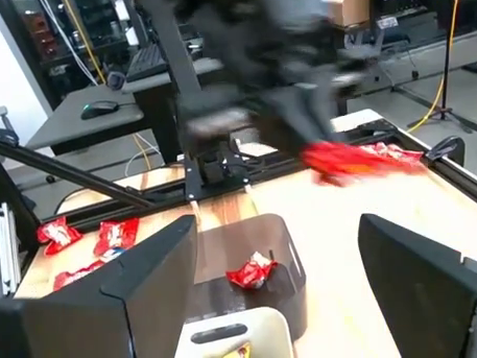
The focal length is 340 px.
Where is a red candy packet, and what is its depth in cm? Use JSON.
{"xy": [117, 233], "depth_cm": 60.9}
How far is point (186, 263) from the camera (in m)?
0.092
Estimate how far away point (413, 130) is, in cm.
240.1
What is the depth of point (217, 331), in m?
0.334
